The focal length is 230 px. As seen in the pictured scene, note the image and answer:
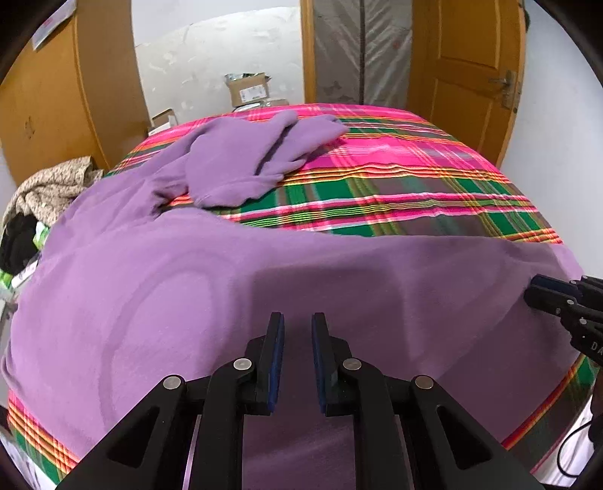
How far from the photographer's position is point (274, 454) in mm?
84

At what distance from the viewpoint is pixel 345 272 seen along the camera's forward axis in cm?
15.1

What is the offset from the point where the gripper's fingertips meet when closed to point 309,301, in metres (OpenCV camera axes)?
(0.006, -0.009, 0.009)

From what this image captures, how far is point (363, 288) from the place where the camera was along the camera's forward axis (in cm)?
14.3

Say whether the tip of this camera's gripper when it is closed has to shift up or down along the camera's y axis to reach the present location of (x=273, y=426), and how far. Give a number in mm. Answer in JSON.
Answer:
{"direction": "down", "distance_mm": 49}

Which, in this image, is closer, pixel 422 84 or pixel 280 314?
pixel 280 314

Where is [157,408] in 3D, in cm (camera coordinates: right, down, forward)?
(-4.4, 4.7, 5.1)

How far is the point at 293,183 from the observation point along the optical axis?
0.242 m

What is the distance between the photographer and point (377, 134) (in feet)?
1.163

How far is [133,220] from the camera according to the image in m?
0.195

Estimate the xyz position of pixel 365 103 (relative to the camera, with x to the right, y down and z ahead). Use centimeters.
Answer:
(48.7, -115.9, 140.0)

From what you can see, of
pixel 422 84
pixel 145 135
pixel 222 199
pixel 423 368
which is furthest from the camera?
pixel 422 84

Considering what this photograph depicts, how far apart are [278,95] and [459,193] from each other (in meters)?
1.209

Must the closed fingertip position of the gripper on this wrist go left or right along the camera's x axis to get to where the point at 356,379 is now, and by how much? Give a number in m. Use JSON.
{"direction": "right", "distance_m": 0.019}

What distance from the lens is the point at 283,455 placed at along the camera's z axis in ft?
0.274

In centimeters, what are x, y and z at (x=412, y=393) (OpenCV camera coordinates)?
(3.7, 4.5, 6.2)

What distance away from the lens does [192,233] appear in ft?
0.583

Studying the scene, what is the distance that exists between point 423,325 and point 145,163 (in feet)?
1.208

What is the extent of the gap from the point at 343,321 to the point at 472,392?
3.78 inches

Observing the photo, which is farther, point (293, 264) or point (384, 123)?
point (384, 123)

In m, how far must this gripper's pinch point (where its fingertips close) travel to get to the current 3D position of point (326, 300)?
0.021

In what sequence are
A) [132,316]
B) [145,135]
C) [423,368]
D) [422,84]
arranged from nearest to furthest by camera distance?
1. [423,368]
2. [132,316]
3. [145,135]
4. [422,84]

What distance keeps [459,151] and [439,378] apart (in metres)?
0.418

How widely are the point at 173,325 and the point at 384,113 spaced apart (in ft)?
2.032

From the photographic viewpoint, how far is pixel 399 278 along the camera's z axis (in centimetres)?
14.6

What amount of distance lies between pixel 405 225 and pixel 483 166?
292mm
